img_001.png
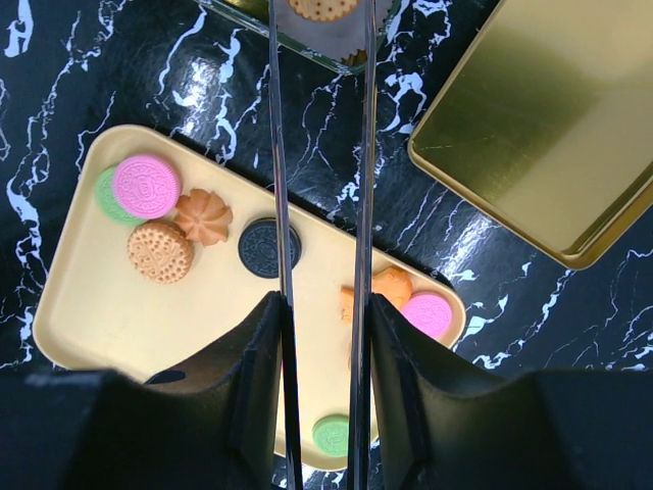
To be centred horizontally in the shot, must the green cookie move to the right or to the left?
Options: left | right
right
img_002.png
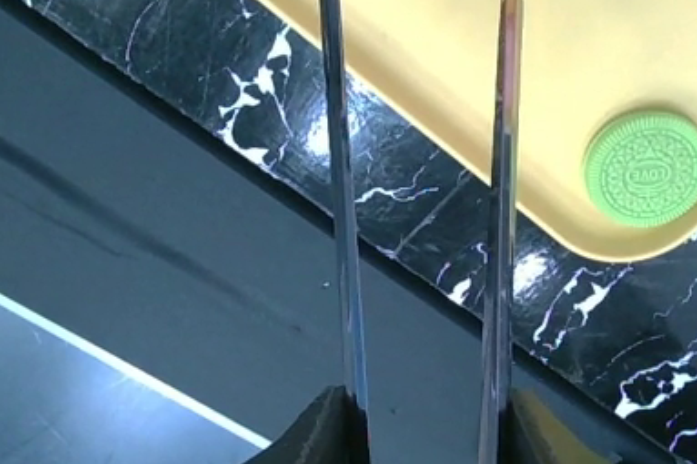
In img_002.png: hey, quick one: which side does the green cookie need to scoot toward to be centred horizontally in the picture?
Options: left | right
left
